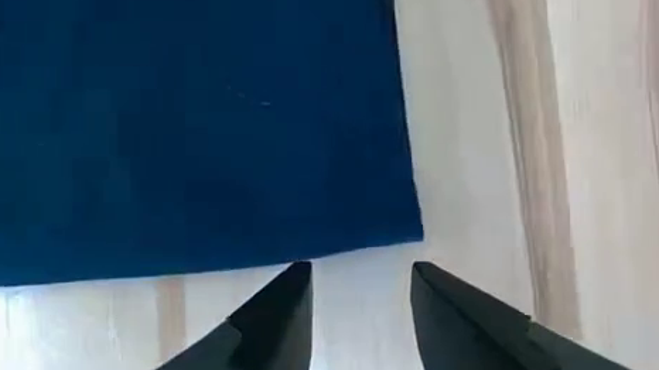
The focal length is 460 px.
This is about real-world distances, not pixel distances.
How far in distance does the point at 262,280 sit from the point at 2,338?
9.7 cm

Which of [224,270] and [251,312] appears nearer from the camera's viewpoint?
[251,312]

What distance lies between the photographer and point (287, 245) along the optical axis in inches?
5.78

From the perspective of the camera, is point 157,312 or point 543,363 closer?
point 543,363

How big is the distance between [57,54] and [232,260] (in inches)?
3.62

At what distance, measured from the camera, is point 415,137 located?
0.481 ft

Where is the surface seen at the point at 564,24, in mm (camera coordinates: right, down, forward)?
(73, -50, 145)

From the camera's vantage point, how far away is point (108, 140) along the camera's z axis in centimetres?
15.2

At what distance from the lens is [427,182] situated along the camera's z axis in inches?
5.70

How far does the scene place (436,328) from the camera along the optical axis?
0.281 feet

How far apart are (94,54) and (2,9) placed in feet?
0.121

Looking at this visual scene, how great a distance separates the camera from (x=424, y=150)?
0.479 ft

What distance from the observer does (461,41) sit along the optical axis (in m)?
0.148

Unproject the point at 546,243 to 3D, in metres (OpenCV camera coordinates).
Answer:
(0.066, 0.018, 0.140)

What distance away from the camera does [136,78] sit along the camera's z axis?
15.2 cm

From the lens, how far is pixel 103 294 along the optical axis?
6.01 inches

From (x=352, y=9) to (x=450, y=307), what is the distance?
0.346 feet

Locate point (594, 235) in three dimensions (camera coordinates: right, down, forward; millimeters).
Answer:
(80, 15, 139)

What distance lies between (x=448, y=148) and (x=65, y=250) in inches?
5.20

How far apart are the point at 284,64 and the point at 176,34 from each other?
0.038m

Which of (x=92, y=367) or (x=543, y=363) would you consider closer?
(x=543, y=363)
